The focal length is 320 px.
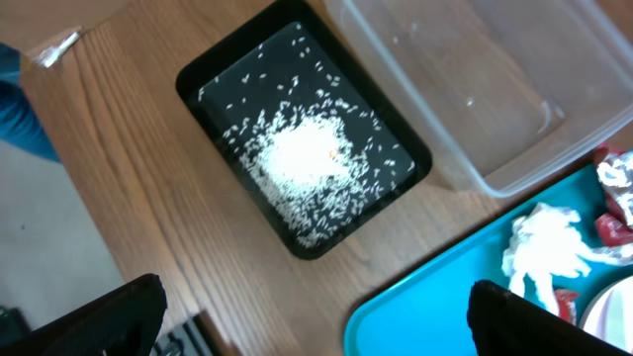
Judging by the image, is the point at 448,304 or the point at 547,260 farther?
the point at 448,304

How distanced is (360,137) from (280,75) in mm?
130

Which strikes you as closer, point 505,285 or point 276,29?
point 505,285

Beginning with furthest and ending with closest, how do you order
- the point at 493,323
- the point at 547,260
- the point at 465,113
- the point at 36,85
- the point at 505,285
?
the point at 36,85 > the point at 465,113 > the point at 505,285 > the point at 547,260 > the point at 493,323

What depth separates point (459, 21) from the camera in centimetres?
40.6

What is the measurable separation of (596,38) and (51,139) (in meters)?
0.637

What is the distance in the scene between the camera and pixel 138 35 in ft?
1.426

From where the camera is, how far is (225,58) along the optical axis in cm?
40.0

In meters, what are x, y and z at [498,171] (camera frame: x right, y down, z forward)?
(0.214, -0.009, 0.377)

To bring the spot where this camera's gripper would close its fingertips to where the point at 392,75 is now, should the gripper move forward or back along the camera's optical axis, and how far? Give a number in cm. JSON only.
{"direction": "forward", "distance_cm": 22.6}

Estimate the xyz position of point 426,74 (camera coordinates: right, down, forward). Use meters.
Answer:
(0.137, -0.130, 0.400)

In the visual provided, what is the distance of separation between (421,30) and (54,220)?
60.56 inches

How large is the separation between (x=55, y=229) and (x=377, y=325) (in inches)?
57.59

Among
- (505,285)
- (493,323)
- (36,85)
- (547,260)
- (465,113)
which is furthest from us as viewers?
(36,85)

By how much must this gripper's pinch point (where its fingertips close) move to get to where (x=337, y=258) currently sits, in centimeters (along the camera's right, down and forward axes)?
(2.5, 6.0, 28.4)

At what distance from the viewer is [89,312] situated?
2.65 inches

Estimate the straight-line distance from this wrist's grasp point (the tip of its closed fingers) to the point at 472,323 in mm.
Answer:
48

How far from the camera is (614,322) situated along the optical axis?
1.105ft

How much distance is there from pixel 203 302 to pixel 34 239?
1370 mm

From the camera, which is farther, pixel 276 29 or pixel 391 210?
pixel 276 29

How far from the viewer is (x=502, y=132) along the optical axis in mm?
385

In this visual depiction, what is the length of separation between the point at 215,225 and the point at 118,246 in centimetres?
12.6

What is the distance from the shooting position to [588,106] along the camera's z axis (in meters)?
0.344

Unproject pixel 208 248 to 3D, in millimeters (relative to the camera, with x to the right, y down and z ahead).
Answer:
(-133, 85, 391)

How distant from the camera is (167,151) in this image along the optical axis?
41.1 centimetres

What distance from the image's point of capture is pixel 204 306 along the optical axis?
1.254 feet

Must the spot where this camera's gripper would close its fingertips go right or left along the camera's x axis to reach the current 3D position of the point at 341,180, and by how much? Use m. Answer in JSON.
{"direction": "right", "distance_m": 0.030}
